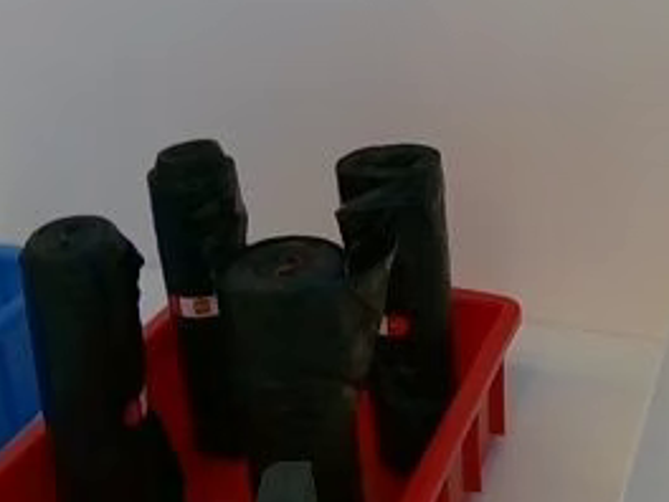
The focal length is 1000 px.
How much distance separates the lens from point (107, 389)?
0.404 meters

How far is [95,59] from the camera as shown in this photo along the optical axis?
674 mm

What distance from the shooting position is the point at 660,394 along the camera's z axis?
36.9cm

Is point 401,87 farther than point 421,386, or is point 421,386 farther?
point 401,87

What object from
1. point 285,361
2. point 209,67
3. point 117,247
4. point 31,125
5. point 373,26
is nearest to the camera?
point 285,361

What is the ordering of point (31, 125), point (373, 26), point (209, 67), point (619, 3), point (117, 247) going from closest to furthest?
point (117, 247)
point (619, 3)
point (373, 26)
point (209, 67)
point (31, 125)

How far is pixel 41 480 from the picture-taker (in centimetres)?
45.0

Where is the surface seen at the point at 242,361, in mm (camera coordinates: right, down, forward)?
(-31, 38, 367)

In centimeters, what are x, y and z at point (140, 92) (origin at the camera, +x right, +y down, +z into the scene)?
(-12.4, -10.4, 67.2)

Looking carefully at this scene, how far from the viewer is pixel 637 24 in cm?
51.4

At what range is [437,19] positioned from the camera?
1.846 ft

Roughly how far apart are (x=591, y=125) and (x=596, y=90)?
22 mm

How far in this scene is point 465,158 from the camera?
0.595 m

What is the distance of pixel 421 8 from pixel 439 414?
23.2 cm

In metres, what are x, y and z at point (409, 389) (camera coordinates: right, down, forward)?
(0.036, 0.064, 0.473)

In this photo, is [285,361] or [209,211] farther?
[209,211]

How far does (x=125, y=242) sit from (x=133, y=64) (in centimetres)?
29.7

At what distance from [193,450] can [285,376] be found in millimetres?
186

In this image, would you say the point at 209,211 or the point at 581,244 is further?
the point at 581,244

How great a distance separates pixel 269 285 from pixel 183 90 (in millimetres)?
333

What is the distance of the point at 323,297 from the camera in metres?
0.352

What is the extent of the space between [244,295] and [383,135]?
0.277m

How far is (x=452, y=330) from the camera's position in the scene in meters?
0.478
